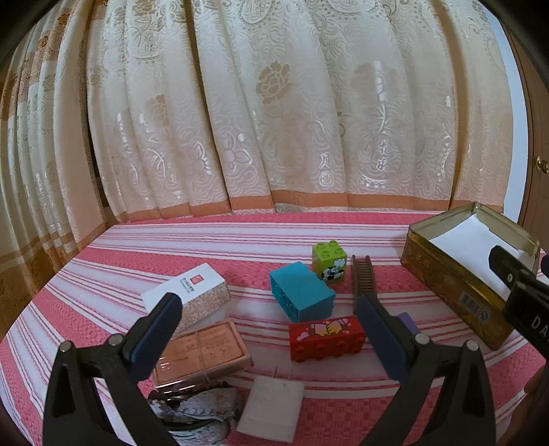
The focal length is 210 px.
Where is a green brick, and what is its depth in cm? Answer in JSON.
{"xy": [328, 253], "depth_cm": 21.9}
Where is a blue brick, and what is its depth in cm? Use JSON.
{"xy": [302, 294], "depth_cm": 18.3}
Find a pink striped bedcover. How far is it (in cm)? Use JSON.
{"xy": [361, 387], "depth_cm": 11.9}
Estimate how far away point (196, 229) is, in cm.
40.2
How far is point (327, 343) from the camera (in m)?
0.141
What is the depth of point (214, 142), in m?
0.368
